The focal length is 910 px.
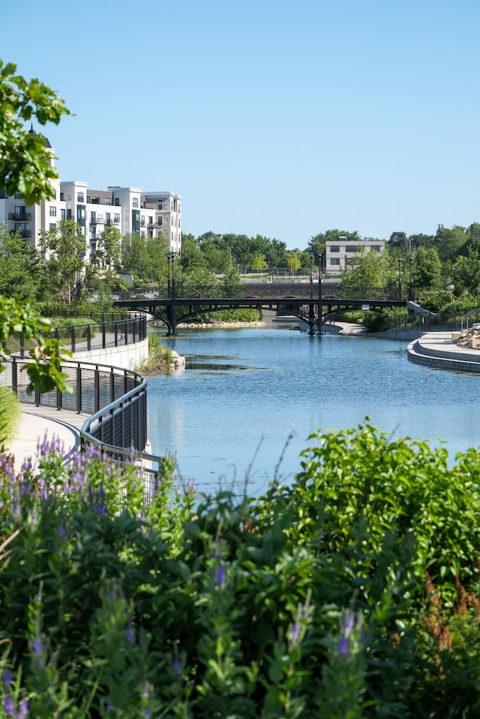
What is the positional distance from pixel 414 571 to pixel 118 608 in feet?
7.35

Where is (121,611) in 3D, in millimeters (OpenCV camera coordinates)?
(-472, 1001, 3596)

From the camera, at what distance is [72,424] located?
58.5 ft

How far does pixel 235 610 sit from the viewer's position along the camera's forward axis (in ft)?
12.6

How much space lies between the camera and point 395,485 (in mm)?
6102

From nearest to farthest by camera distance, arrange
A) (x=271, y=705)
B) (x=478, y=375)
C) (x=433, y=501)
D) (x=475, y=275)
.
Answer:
(x=271, y=705) → (x=433, y=501) → (x=478, y=375) → (x=475, y=275)

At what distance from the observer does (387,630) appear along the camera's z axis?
4738mm

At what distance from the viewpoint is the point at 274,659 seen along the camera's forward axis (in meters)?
3.91

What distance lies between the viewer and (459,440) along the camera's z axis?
2356cm

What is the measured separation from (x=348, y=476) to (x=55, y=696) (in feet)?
9.85

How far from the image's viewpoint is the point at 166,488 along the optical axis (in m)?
7.24

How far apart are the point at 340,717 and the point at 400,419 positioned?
25.4 meters

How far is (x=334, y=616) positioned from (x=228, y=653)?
0.69 m

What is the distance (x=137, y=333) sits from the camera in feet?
139

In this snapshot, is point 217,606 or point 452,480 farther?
point 452,480

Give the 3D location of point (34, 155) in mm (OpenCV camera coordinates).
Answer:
(-1434, -1429, 6336)

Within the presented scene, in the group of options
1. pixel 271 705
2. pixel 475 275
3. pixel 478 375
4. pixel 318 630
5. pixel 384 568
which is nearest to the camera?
pixel 271 705

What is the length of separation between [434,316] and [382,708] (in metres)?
64.6

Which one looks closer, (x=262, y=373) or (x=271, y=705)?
(x=271, y=705)

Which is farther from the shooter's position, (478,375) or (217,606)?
(478,375)

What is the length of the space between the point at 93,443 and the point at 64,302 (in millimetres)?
50071

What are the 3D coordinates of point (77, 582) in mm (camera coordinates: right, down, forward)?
(-805, 1106, 4492)

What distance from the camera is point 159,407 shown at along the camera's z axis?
102ft
